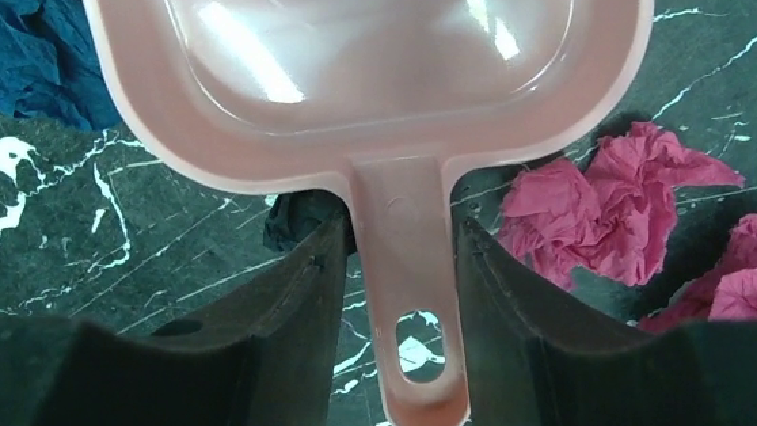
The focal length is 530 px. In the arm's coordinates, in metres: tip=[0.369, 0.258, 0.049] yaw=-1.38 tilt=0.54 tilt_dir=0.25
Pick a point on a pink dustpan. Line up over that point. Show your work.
Pink dustpan: pixel (364, 14)
Where the gripper would land: (399, 229)
Error right in the picture ≈ -0.012 m
Error up in the picture ≈ 0.056 m
Picture right, in the arm's axes = (cos(yaw), sin(yaw)) = (cos(-1.38), sin(-1.38)) = (0.190, -0.982)
Picture up, in the arm's axes = (-sin(yaw), cos(yaw)) = (0.982, 0.190)
Move = error right * picture right + error up * picture up = -0.012 * (0.190, -0.982) + 0.056 * (0.982, 0.190) = (0.053, 0.022) m
Target = tip + move = (0.369, 0.258) + (0.053, 0.022) = (0.422, 0.280) m
Length of the move = sqrt(0.053^2 + 0.022^2) = 0.057 m
Lined up to begin with (within 0.02 m)? 0.057 >= 0.02, so no
